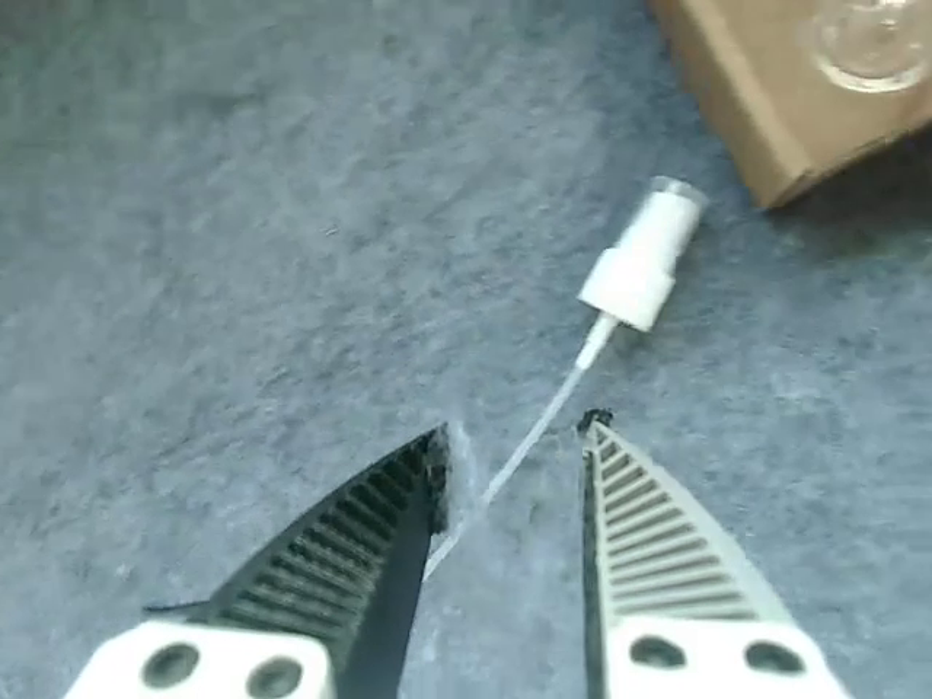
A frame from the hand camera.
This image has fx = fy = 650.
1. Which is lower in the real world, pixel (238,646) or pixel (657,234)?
pixel (657,234)
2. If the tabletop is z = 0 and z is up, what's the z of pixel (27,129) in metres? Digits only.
0.000
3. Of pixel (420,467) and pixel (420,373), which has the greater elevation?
pixel (420,467)
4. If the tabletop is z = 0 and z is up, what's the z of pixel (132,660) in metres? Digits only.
0.150
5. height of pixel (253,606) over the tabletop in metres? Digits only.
0.135
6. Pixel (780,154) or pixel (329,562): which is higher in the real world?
pixel (329,562)
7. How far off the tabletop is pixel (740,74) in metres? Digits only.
0.042
